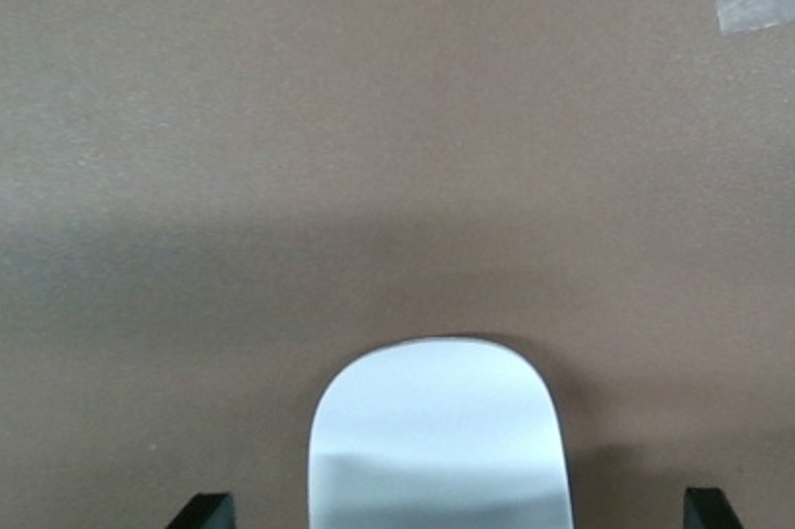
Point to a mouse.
column 445, row 514
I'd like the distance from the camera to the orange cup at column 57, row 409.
not in the image
